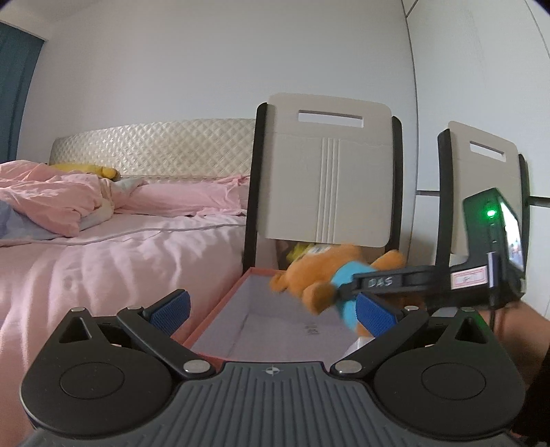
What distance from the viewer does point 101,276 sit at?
24.5cm

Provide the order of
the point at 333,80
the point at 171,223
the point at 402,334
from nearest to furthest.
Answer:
the point at 402,334
the point at 171,223
the point at 333,80

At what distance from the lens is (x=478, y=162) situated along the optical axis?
487 mm

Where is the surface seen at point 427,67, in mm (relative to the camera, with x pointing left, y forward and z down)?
(-891, 1051, -941)

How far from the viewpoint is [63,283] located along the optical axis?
20.1 cm

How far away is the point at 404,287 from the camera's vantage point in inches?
6.99

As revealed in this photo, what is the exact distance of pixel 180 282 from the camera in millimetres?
315

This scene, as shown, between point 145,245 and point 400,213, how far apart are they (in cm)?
52.3

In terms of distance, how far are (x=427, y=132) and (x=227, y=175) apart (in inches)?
44.89

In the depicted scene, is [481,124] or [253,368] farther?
[481,124]

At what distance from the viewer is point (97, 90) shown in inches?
55.18

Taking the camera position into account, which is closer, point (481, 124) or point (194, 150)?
point (481, 124)

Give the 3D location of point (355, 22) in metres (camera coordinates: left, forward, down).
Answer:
(-0.553, 1.216, -1.379)

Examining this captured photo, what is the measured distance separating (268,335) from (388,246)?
32.0 cm

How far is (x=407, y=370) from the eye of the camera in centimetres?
5.4

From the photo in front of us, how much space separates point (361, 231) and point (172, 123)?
4.128ft

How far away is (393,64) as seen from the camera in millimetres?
1242

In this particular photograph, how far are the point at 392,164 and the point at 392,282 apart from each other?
0.426m

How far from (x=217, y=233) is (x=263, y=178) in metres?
0.167

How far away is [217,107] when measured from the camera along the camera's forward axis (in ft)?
4.486

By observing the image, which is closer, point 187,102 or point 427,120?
point 427,120

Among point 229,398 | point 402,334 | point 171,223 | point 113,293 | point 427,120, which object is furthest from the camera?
point 427,120

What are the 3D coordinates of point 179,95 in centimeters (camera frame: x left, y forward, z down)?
(57.9, 137.3, -84.5)
